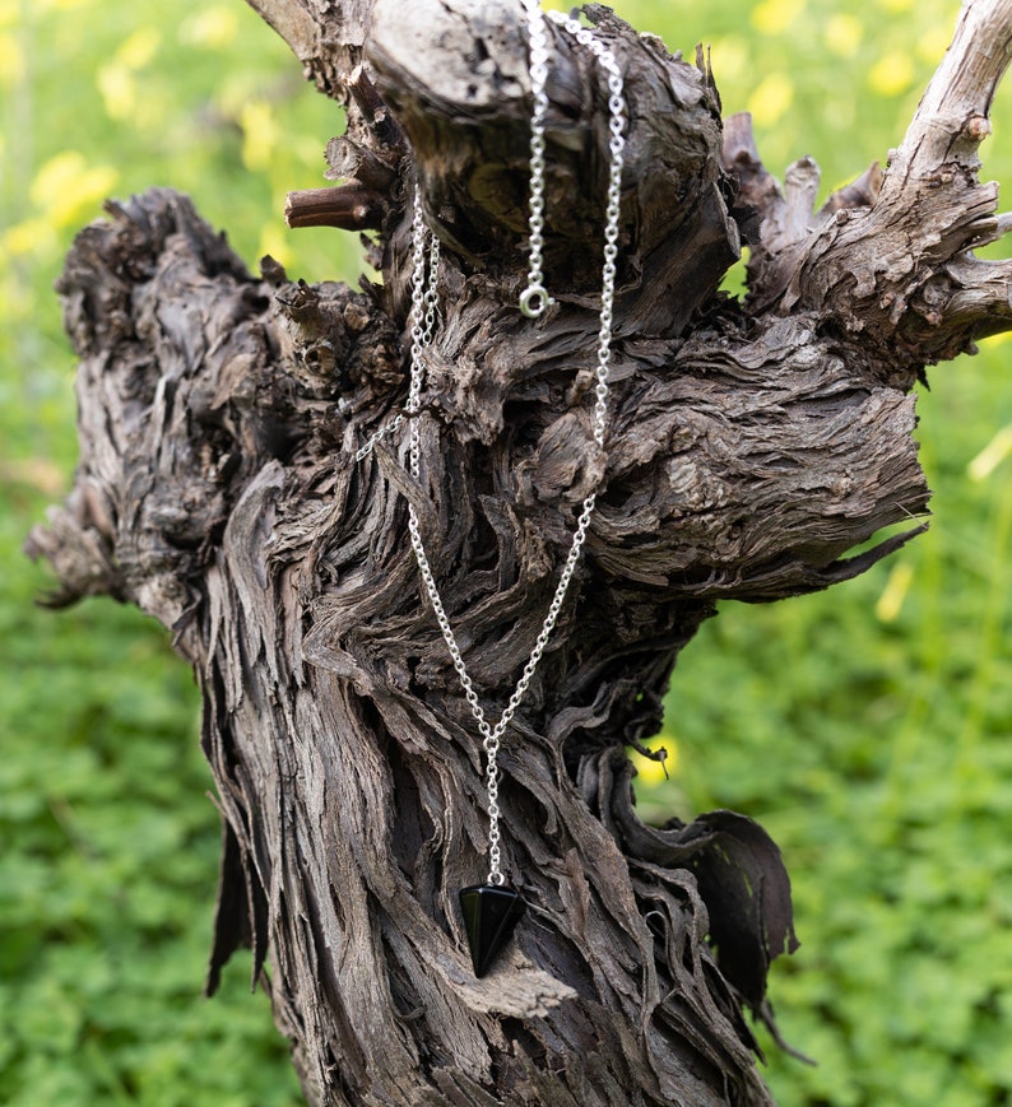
1. Range to the black pendant near <488, 921>?
(A) 13 centimetres
(B) 38 centimetres
(C) 23 centimetres
B
2. Estimate depth: the dry wood branch near <335, 209>.
(A) 41 centimetres
(B) 63 centimetres
A
3. Need depth of the spot at <442, 847> from the camera.
(A) 26 centimetres
(B) 39 centimetres
(C) 60 centimetres
B
4. Measure the silver necklace near <425, 298> to the spot at <987, 42>, straight line.
(A) 15 centimetres
(B) 27 centimetres
A
5. How far from the camera would you say the spot at <987, 42> is?
(A) 5 centimetres
(B) 10 centimetres
(C) 37 centimetres
(D) 19 centimetres
C
6. Is the camera more than 23 centimetres away from the spot at <759, 917>?
(A) Yes
(B) No
A
7. Say how far the dry wood branch near <335, 209> is from the spot at <759, 917>.
(A) 13 centimetres
(B) 22 centimetres
B
8. how about the silver necklace, is it farther than 70 centimetres from the camera
(A) Yes
(B) No
B
